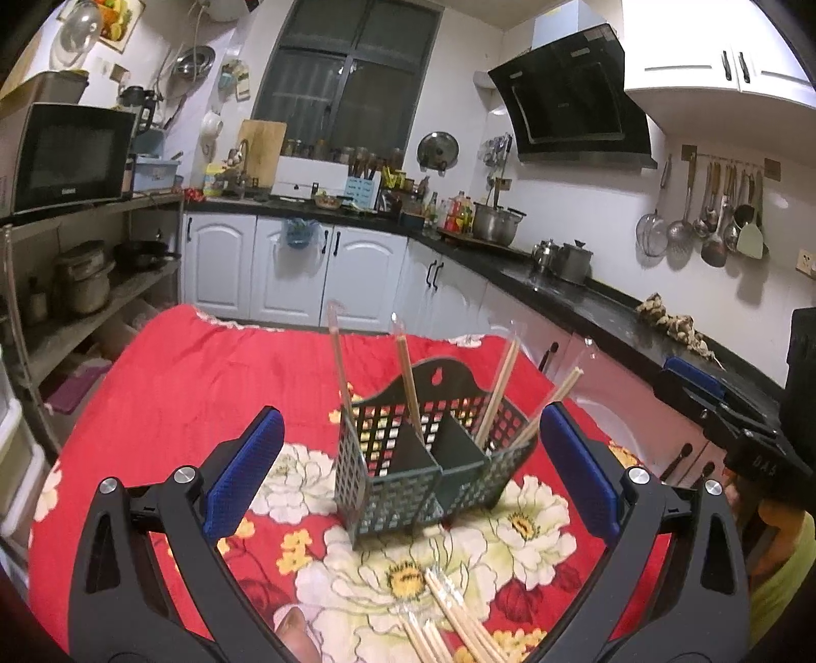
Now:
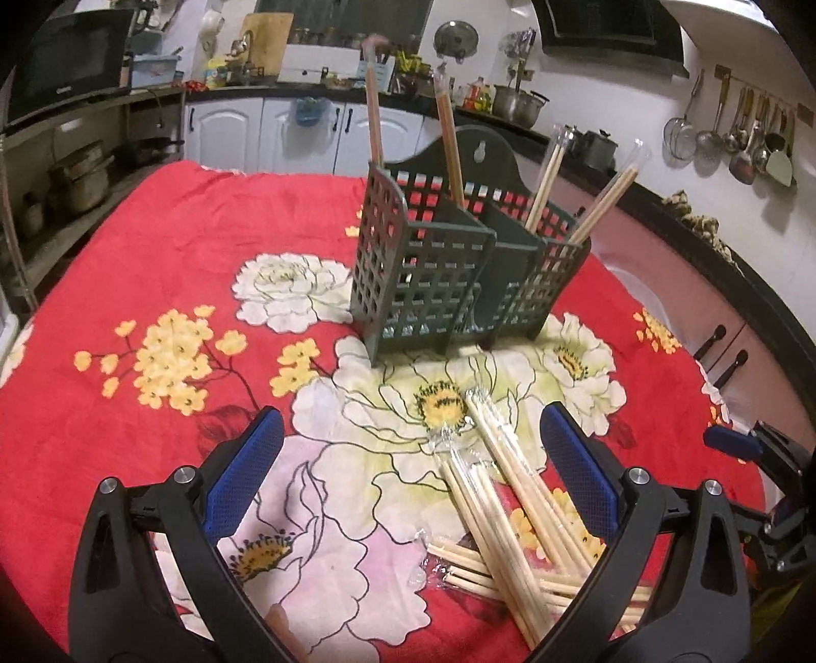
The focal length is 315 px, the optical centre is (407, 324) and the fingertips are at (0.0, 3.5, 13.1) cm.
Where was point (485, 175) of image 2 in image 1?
[443, 393]
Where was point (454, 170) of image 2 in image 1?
[412, 406]
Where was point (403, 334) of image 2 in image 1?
[376, 529]
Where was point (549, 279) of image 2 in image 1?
[499, 473]
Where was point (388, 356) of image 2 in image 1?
[365, 541]
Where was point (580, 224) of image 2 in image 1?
[527, 424]
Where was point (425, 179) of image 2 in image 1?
[389, 409]
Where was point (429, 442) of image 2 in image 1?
[395, 606]
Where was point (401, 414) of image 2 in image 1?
[374, 587]
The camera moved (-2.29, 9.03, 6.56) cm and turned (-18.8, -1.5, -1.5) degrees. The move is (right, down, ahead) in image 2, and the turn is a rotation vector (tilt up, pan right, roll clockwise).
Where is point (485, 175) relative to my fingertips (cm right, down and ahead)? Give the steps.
Match in image 1: (443, 393)
Lens distortion: too large to triangulate
Depth by eye: about 23.2 cm
Right of the camera: about 6.4 cm
Down from the camera: about -12.2 cm
Offset = (right, down, depth) - fingertips = (6.4, -12.2, 23.2) - (0.0, 3.5, 13.1) = (6.4, -15.7, 10.1) cm
Between the fingers? no
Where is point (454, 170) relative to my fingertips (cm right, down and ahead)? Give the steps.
Match in image 1: (412, 406)
Lens distortion: too large to triangulate
Depth by eye: about 20.3 cm
Right of the camera: about 3.3 cm
Down from the camera: about -11.0 cm
Offset = (right, down, depth) - fingertips = (3.3, -11.0, 20.3) - (0.0, 3.5, 13.1) = (3.3, -14.5, 7.2) cm
Between the fingers? no
